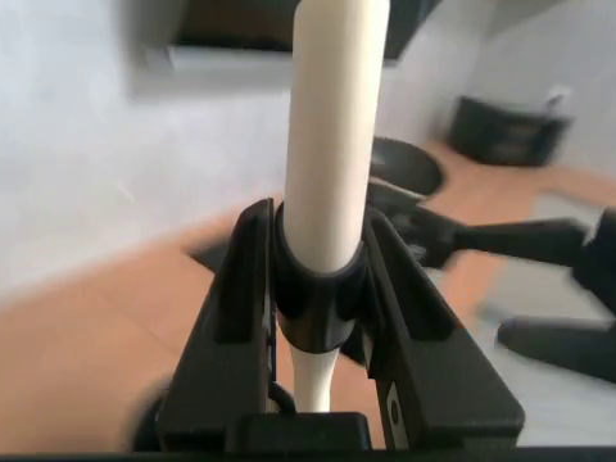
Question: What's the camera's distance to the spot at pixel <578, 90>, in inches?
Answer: approx. 62.5 in

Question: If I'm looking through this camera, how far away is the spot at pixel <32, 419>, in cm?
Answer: approx. 48.0 cm

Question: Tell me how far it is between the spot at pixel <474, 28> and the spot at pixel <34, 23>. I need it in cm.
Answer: approx. 150.8 cm

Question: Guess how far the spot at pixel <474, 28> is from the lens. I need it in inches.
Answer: approx. 62.5 in

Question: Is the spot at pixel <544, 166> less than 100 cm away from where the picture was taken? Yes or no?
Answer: no

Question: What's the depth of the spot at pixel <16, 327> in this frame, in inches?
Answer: approx. 23.4 in

